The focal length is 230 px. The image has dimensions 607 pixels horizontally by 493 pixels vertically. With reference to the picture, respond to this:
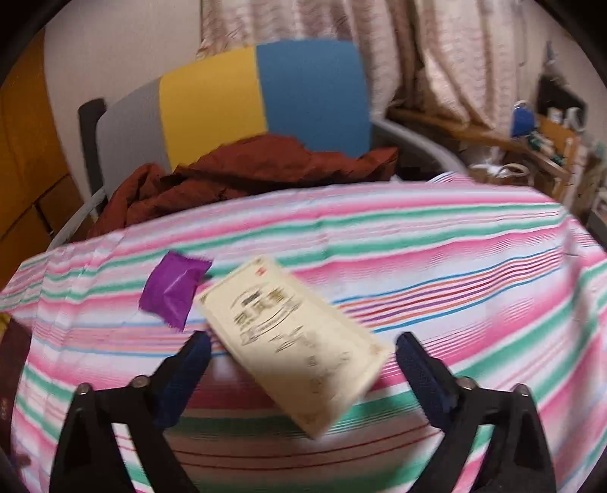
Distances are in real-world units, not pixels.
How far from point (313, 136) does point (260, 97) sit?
235 mm

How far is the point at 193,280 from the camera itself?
176 millimetres

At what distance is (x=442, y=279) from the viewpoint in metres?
0.169

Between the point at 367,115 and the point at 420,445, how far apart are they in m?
0.889

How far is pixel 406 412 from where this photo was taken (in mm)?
105

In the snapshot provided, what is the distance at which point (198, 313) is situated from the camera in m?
0.171

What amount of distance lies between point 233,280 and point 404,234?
6.64 inches

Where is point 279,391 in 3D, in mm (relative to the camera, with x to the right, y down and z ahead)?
(-9, 50, 82)

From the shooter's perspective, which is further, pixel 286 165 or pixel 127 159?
pixel 127 159

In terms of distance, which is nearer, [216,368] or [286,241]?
[216,368]

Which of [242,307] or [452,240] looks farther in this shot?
[452,240]

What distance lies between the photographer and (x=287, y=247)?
0.216 m

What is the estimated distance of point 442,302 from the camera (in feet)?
0.503

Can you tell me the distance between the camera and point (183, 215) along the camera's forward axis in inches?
11.40

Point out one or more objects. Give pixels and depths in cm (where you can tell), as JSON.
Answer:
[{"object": "cream printed box", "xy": [292, 341], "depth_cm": 9.8}, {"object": "purple packet", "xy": [173, 290], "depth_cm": 16.4}, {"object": "cluttered shelf", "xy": [531, 152]}]

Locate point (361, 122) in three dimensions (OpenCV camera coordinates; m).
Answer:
(0.210, -0.506, 0.698)

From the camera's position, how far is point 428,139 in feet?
2.223

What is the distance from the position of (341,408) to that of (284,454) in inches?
2.27
